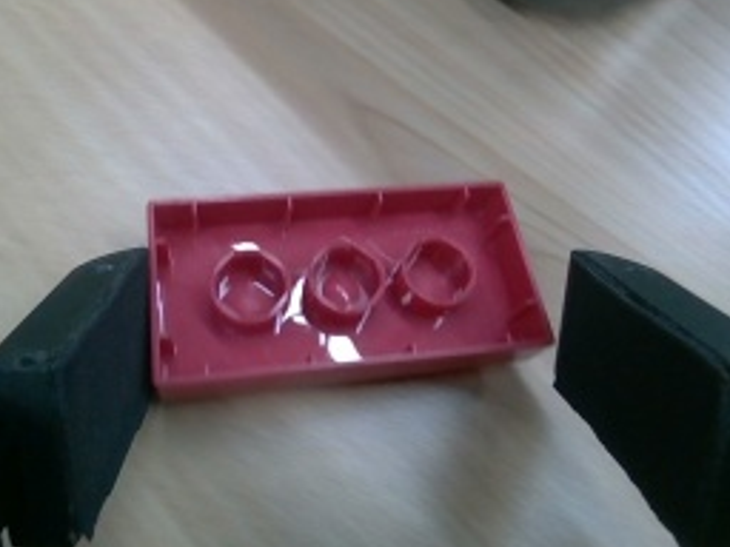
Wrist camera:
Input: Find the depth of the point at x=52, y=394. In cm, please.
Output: 5.9 cm
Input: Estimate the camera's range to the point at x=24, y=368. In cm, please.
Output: 5.9 cm
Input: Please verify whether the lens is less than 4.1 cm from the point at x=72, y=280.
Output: Nope
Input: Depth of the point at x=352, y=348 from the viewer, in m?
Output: 0.096 m
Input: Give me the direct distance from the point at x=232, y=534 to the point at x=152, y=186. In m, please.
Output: 0.064 m
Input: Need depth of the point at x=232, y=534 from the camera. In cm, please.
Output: 9.5 cm
